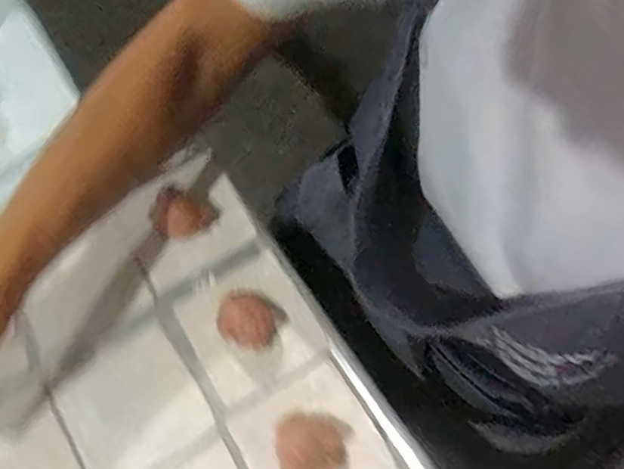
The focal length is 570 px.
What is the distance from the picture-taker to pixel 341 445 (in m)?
0.344

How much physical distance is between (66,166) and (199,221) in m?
0.106

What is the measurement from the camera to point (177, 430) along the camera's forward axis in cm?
35.3

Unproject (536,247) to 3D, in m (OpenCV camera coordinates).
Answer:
(0.102, 0.006, 0.261)

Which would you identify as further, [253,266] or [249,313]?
[253,266]

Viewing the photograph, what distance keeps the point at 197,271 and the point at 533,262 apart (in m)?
0.226

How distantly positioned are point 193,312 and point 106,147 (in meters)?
0.123

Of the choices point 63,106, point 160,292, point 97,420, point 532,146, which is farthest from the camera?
point 63,106

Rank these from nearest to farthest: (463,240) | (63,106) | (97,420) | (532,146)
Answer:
1. (532,146)
2. (463,240)
3. (97,420)
4. (63,106)

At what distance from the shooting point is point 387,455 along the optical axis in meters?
0.344

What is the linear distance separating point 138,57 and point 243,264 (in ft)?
0.492

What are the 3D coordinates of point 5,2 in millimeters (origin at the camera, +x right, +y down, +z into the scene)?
(-277, -209, 519)

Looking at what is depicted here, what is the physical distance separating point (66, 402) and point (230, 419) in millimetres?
104

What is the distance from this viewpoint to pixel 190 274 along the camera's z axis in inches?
15.59

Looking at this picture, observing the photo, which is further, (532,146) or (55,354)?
(55,354)

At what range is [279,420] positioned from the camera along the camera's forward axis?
1.157 ft

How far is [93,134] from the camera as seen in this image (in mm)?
324

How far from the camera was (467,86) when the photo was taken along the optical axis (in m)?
0.266

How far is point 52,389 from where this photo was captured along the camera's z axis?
0.362 metres

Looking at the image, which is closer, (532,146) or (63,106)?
(532,146)

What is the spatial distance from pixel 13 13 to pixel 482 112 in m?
0.445

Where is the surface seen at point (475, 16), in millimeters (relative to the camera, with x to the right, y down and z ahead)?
(70, -93, 245)

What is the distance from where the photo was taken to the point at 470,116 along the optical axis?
274 millimetres
